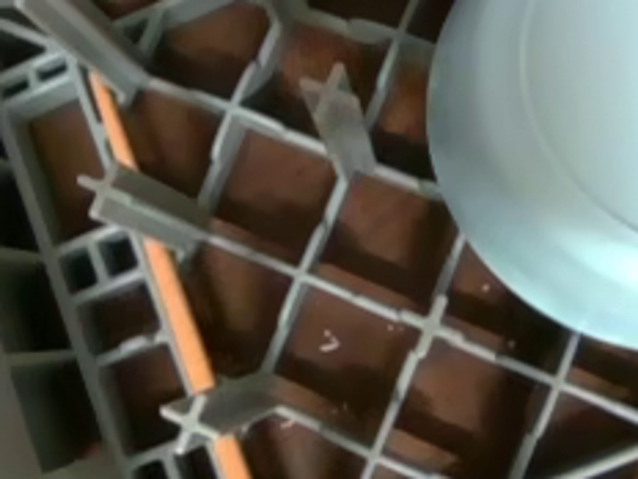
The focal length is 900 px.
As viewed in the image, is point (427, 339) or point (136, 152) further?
point (136, 152)

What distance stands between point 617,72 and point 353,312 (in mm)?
120

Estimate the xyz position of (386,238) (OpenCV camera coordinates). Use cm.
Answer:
(2.0, -0.1, 27.8)

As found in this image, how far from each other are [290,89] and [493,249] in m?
0.100

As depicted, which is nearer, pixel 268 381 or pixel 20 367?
pixel 20 367

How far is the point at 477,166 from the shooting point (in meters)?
0.198

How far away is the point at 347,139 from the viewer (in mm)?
219

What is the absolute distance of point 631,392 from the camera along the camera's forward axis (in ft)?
0.852

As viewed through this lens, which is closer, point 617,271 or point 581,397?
point 617,271

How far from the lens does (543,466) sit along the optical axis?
0.261 metres

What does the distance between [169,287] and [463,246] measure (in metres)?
0.087

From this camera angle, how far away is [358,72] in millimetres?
278

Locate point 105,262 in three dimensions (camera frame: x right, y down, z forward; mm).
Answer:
(-65, 7, 271)

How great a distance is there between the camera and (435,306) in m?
0.264

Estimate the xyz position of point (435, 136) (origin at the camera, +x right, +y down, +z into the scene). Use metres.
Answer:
(0.029, -0.026, 0.223)

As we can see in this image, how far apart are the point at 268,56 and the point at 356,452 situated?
122 millimetres

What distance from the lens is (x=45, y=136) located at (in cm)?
28.8

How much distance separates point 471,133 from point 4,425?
130mm

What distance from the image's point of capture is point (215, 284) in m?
0.281

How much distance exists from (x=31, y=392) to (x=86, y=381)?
0.032 metres

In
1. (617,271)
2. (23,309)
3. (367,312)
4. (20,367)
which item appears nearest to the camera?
(617,271)

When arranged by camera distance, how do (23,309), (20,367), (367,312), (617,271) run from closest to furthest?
1. (617,271)
2. (20,367)
3. (23,309)
4. (367,312)

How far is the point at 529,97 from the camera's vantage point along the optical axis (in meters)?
0.183
